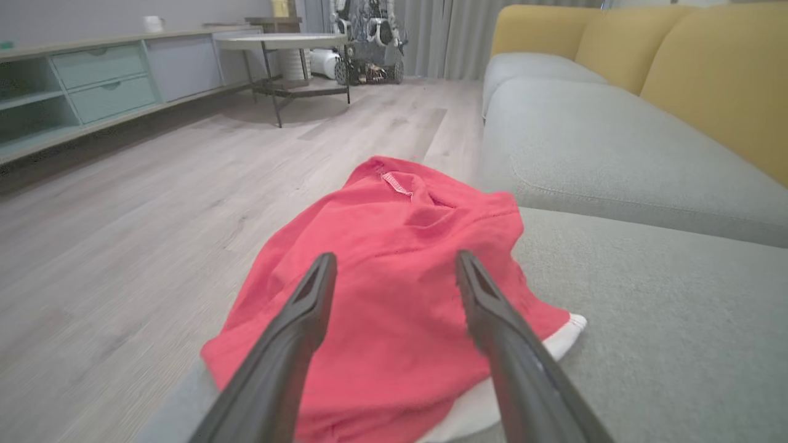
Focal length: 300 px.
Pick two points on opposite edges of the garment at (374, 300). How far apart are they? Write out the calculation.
Actual size: about 21.5 cm
Edge pixels: (293, 219), (496, 423)
Size in pixels = sqrt((496 - 293)^2 + (423 - 219)^2) = 288 px
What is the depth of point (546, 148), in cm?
61.2
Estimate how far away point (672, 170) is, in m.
0.527
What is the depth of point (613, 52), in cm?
153.0
